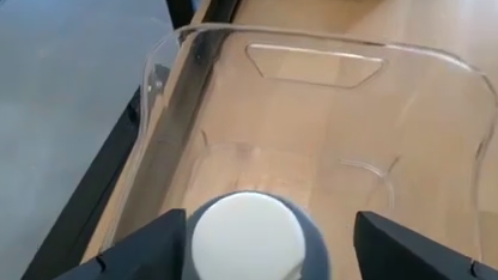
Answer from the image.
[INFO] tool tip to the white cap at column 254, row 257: 2.1 cm.
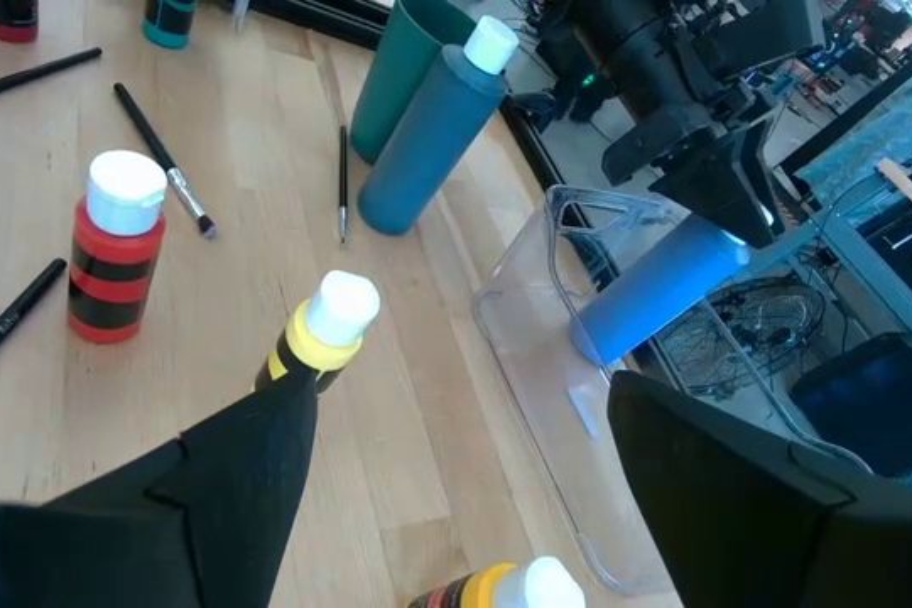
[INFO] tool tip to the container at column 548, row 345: 34.3 cm.
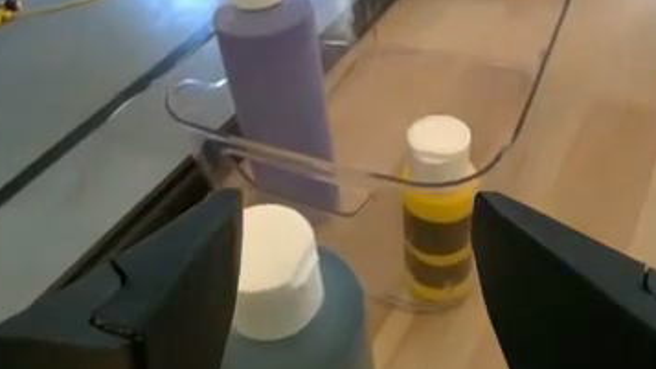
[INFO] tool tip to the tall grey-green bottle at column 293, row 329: 5.5 cm.
